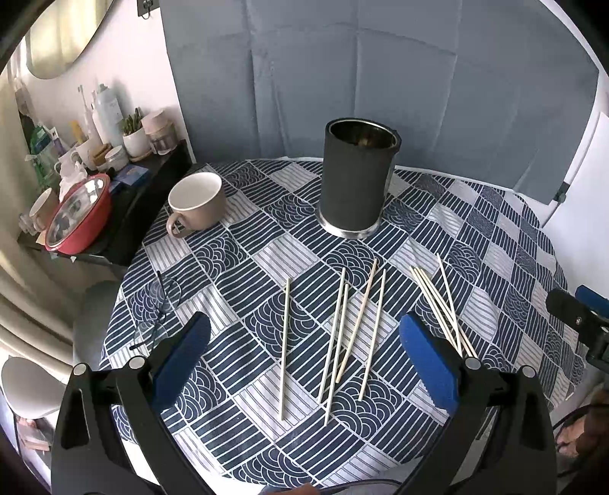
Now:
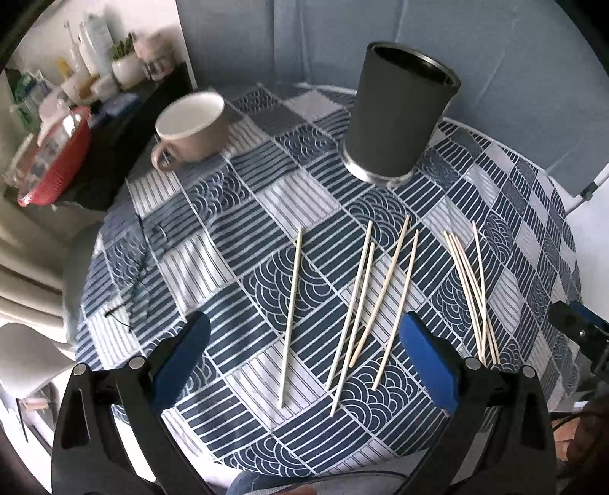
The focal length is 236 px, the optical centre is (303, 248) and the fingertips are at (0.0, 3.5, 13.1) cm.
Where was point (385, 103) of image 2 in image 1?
[343, 172]
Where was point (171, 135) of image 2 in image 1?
[181, 208]
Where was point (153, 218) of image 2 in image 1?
[169, 274]
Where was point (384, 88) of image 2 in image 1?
[340, 161]
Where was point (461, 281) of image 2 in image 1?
[430, 304]
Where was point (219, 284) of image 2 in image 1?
[226, 324]
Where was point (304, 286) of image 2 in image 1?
[294, 322]
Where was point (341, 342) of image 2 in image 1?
[327, 363]
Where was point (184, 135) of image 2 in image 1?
[192, 208]
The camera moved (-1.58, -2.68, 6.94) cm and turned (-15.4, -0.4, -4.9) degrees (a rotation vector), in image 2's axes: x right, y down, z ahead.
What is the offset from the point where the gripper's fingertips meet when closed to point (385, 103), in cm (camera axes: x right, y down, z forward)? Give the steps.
Match in image 1: (343, 172)
Lens distortion: too large to triangulate
Estimated depth ≈ 19.5 cm
Right of the camera ≈ 8.3 cm
Down from the camera ≈ -14.6 cm
Offset = (right, down, depth) − fingertips = (8.3, -14.6, 19.5) − (0.0, 3.5, 13.1) = (8.3, -18.1, 6.4) cm
Is that point where the fingertips would close? no
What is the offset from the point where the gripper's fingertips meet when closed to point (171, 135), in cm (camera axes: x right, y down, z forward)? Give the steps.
Match in image 1: (181, 208)
Lens distortion: too large to triangulate
Estimated depth ≈ 23.1 cm
Right of the camera ≈ -16.1 cm
Down from the camera ≈ -13.9 cm
Offset = (right, down, depth) − fingertips = (-16.1, -13.9, 23.1) − (0.0, 3.5, 13.1) = (-16.1, -17.4, 10.0) cm
Is that point where the fingertips would close? no
